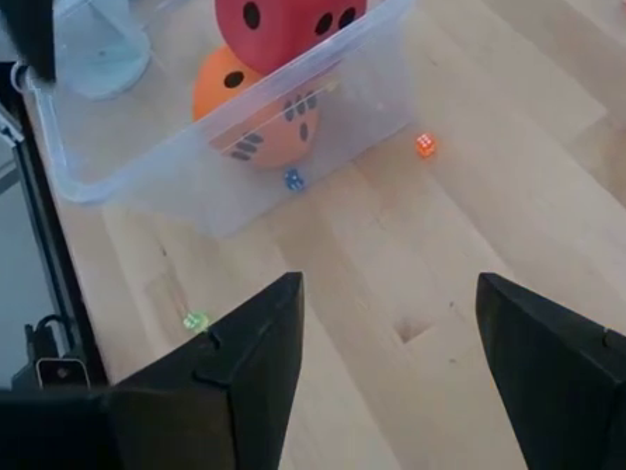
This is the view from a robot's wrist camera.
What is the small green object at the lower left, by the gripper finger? A small green die
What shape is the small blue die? Cube
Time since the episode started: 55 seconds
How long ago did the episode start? 55 seconds ago
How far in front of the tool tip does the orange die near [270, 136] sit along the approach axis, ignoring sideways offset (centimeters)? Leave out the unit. 20.4
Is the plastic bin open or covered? The plastic bin is open at the top.
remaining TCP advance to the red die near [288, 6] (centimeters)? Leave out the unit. 22.1
